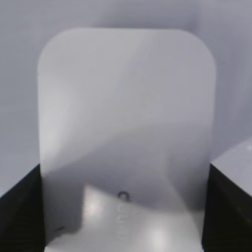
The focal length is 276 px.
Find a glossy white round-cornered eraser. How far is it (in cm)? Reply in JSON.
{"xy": [124, 119], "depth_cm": 9.8}
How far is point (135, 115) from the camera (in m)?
0.097
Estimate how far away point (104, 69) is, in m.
0.094
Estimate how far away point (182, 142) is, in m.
0.099
